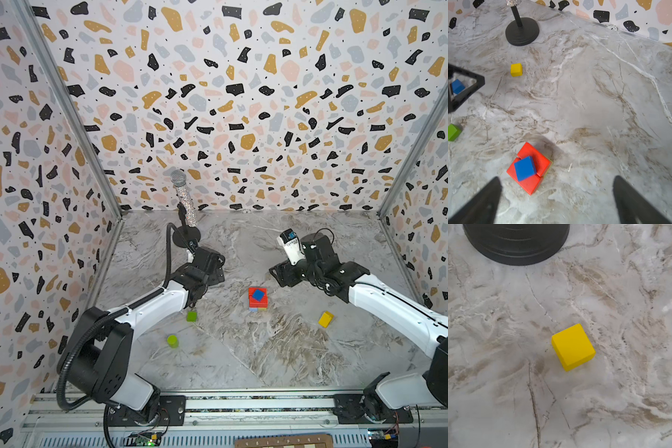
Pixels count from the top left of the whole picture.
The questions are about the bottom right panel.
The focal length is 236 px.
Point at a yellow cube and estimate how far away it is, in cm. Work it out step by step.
Position in the image: (573, 346)
Edge pixels: (564, 329), (581, 364)
Size in the image = sqrt((581 - 564)**2 + (364 - 329)**2) = 39 px
Actual size ~ 3.3 cm
Depth = focal length * actual size / size in the image = 236 * 3.3 / 39 = 20.0 cm
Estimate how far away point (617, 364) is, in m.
0.225
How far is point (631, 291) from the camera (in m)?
0.250
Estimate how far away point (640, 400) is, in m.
0.217
